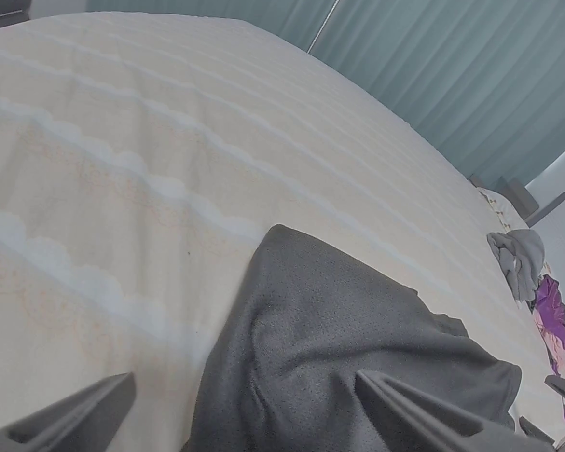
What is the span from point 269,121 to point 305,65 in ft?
1.95

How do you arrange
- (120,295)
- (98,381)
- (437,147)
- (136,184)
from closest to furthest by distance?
(98,381), (120,295), (136,184), (437,147)

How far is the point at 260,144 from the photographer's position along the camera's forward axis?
23.3 centimetres

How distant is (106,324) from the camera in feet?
0.27

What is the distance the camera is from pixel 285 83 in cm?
43.5

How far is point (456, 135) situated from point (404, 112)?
1.239ft

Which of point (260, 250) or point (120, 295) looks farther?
point (260, 250)

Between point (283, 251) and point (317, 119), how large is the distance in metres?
0.29

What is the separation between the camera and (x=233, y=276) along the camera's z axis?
13.0 cm

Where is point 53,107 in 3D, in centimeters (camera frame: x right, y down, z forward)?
(-16.7, -9.7, 13.4)

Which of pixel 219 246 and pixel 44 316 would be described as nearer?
pixel 44 316

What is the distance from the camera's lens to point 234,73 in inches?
13.53

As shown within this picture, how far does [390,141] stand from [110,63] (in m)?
0.57

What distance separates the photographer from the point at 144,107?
18.3cm

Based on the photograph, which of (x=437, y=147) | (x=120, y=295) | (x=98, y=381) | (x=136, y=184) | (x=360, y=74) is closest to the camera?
(x=98, y=381)

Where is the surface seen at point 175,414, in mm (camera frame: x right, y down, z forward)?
(-39, 72, 74)

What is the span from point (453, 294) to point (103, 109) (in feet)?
1.31

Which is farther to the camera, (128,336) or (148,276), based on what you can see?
(148,276)

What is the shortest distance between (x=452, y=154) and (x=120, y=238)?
6.250ft

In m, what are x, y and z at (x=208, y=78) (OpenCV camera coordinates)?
(-0.088, -0.189, 0.287)

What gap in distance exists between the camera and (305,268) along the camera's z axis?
147 mm

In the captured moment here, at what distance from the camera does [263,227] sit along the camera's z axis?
166mm

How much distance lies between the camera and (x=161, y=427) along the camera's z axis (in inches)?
2.67
